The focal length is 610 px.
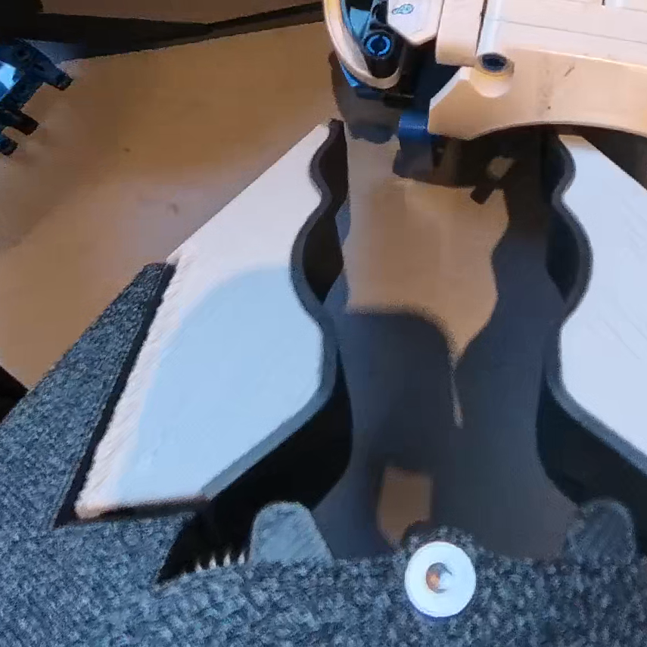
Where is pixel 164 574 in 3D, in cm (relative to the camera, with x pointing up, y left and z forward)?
(-2.1, 1.3, 6.6)

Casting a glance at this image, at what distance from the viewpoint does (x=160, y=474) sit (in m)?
0.07

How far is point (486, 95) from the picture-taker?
0.11m

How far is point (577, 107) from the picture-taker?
0.10 m

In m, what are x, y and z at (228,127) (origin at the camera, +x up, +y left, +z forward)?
(0.059, 0.026, 0.177)

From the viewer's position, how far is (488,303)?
6.05 inches

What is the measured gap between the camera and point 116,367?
0.279 ft

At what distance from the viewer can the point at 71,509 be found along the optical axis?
72 mm

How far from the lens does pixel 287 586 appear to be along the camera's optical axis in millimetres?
59

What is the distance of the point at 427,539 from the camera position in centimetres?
15.1

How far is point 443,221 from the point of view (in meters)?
0.16
